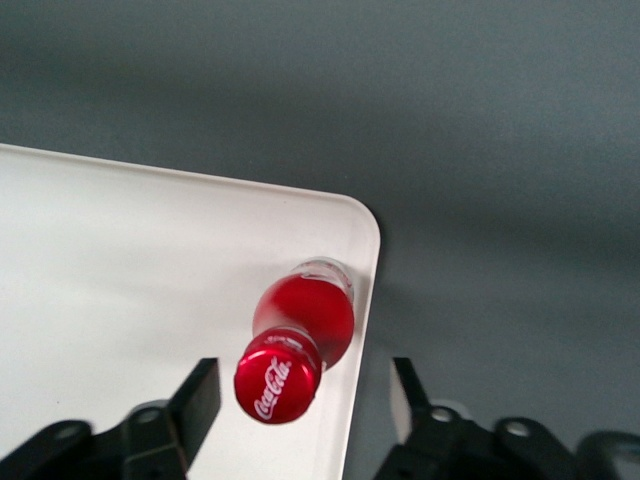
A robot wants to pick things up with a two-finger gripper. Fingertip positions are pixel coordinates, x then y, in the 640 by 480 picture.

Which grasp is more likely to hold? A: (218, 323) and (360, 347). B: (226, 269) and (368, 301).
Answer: A

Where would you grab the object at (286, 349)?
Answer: [[229, 327], [346, 376]]

